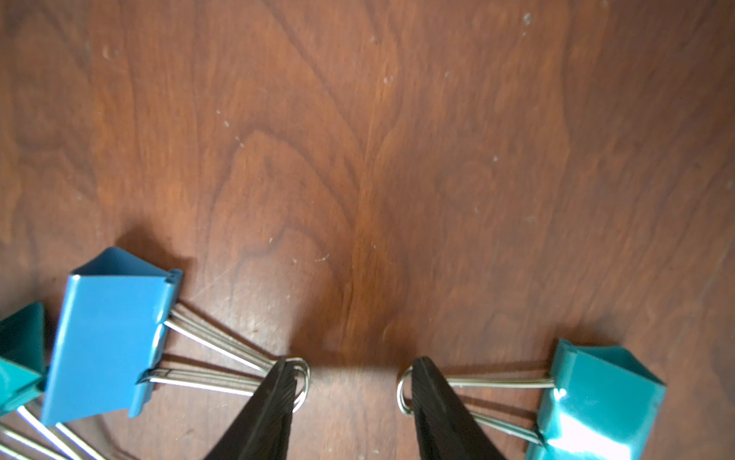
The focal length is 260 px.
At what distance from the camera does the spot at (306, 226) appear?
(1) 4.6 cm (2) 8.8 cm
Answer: (2)
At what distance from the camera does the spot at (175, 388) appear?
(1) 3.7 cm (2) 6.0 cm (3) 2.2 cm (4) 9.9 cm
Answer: (4)
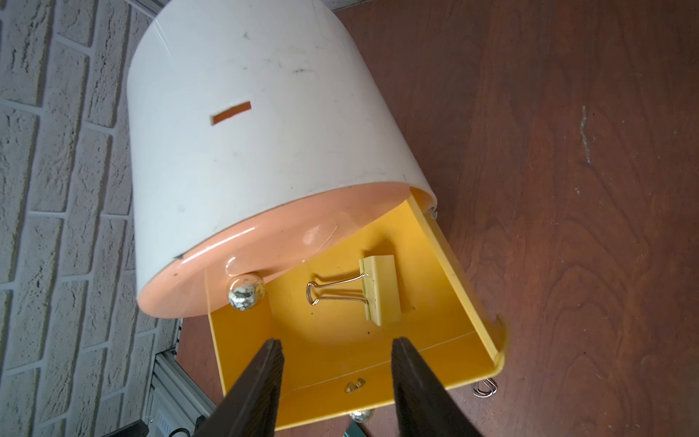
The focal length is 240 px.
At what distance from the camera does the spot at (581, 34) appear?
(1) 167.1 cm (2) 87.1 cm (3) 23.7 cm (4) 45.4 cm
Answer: (3)
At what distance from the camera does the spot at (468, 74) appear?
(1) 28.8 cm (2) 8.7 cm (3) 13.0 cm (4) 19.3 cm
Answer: (1)
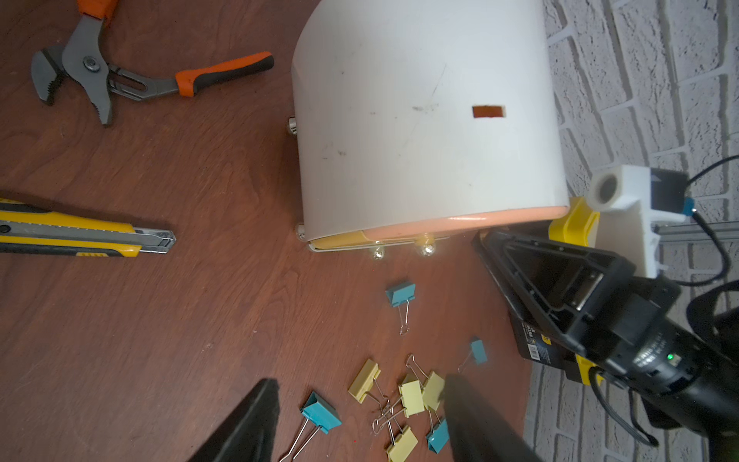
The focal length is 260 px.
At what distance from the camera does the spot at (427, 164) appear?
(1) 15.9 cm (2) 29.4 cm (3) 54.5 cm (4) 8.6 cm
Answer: (1)
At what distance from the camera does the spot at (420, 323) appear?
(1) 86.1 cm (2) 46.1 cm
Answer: (2)
